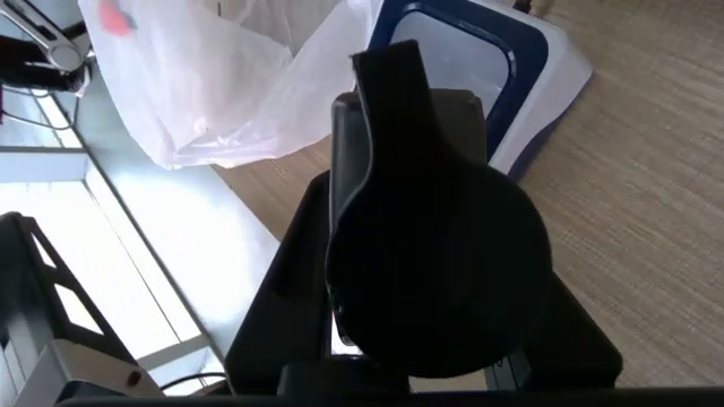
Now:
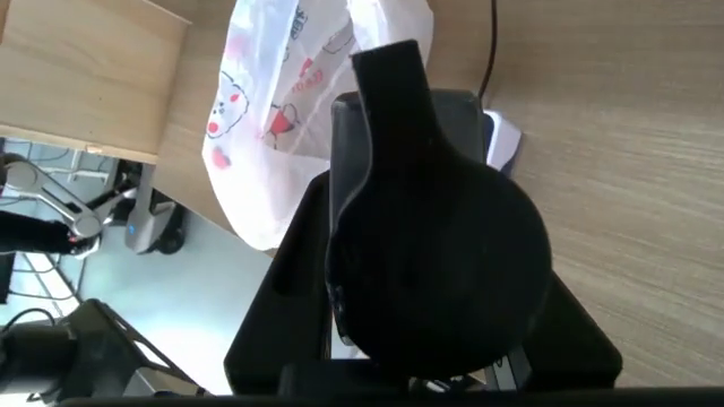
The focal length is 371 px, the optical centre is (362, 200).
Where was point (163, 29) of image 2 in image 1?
out of view
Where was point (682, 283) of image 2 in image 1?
out of view
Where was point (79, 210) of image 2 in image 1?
[53, 38]
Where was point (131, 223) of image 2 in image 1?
hidden
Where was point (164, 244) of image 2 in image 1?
hidden
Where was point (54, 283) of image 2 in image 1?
[52, 111]
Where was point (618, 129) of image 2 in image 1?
out of view
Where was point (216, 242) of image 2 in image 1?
hidden
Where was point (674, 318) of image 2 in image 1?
out of view
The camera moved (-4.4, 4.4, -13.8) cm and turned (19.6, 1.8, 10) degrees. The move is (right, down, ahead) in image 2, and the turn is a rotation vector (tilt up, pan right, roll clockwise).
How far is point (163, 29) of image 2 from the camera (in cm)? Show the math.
In image 1: out of view, so can't triangulate
Depth by eye ≈ 67.2 cm
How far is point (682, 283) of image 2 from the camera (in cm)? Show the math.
In image 1: out of view, so can't triangulate
Depth by eye ≈ 25.6 cm
